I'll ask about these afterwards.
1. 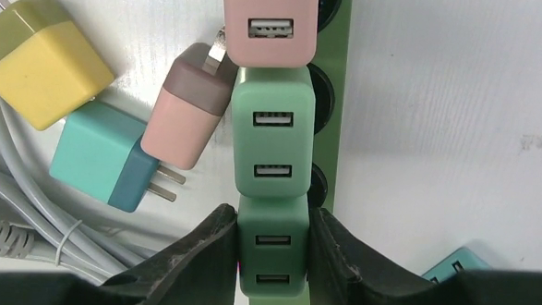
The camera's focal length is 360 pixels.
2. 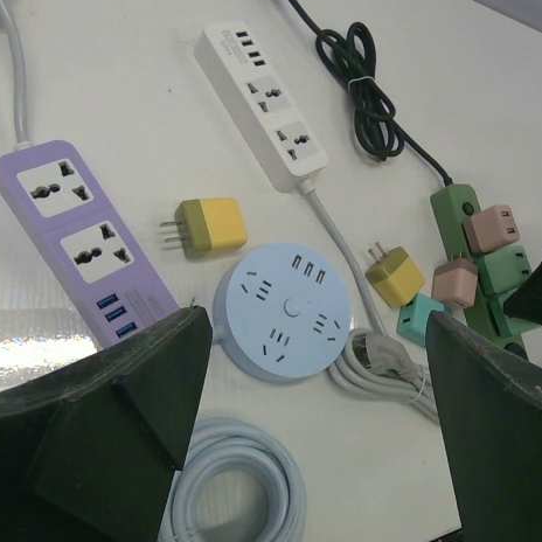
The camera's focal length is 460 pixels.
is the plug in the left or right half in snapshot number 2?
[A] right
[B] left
[A]
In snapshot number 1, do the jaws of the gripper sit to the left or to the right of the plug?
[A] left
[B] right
[B]
